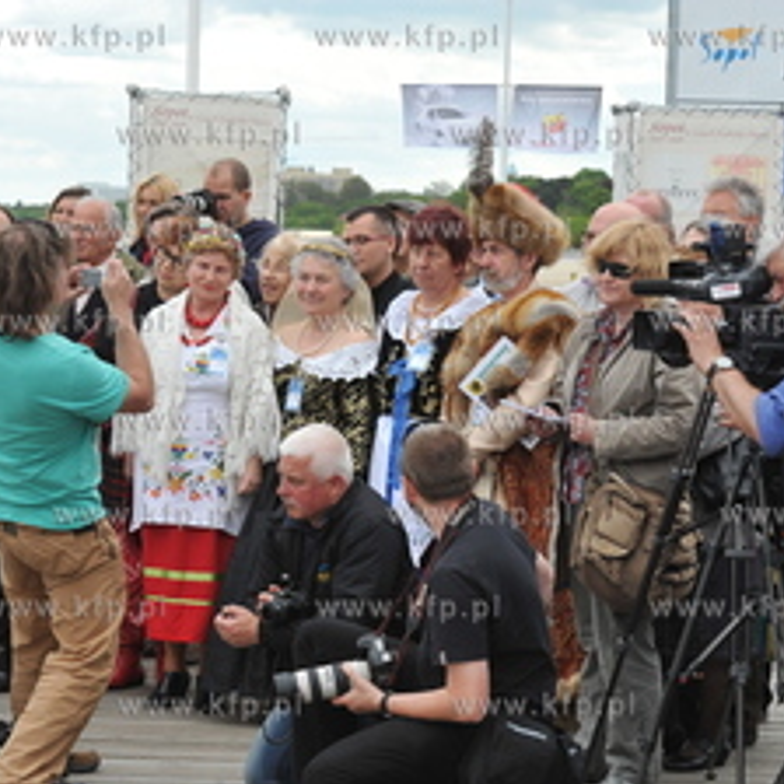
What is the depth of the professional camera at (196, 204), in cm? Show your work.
Edge pixels: (169, 201), (221, 211)
True size ≈ 20.1 cm
Apparent size = √((221 − 169)² + (211 − 201)²) = 53 px
Focal length ≈ 3180 px
Depth = focal length × true size ÷ apparent size = 3180 × 20.1 ÷ 53 = 1206.0 cm
